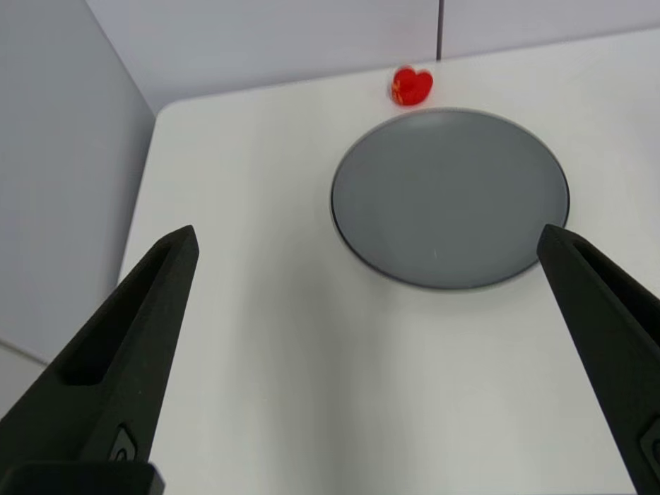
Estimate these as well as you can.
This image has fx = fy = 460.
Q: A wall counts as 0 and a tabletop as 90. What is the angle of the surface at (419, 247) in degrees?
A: 89 degrees
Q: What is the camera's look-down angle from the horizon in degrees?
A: 56 degrees
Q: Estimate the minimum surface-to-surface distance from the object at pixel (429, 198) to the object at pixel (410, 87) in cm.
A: 3.3 cm
